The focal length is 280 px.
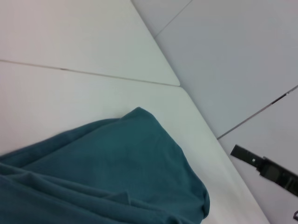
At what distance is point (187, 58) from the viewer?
0.876 meters

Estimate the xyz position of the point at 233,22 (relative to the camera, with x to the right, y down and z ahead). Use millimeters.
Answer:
(242, -254, 797)

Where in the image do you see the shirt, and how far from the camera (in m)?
[102, 172], 0.384 m

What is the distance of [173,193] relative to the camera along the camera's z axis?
482 mm

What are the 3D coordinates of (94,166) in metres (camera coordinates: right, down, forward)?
(-0.069, 0.070, 0.380)

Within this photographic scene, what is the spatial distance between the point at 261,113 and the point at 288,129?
7.5cm

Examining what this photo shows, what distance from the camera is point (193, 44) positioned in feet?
2.836

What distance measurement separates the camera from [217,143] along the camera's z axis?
798 millimetres

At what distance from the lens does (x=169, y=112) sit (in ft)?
2.249

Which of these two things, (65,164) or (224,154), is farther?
(224,154)

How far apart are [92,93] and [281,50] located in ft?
1.682

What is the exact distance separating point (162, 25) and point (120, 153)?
0.606 metres

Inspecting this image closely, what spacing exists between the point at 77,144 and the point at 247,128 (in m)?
0.541

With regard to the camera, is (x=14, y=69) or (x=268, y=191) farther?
(x=268, y=191)

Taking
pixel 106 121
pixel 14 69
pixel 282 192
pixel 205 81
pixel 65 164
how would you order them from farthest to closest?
pixel 205 81 → pixel 282 192 → pixel 106 121 → pixel 14 69 → pixel 65 164

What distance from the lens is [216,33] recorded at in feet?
2.703

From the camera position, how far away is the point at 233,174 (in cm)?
75.2

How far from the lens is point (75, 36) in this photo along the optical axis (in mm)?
568
